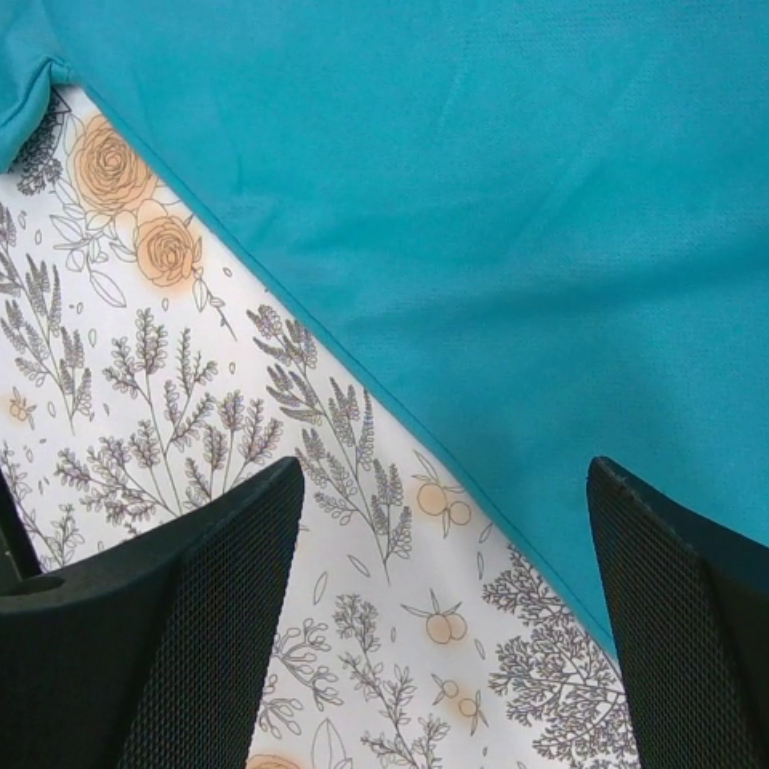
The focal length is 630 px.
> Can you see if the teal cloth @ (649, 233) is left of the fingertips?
No.
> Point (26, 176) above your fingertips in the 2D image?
Yes.
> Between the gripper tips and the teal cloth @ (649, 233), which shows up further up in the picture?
The teal cloth @ (649, 233).
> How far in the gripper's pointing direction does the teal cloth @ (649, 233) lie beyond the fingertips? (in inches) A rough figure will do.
3 inches.
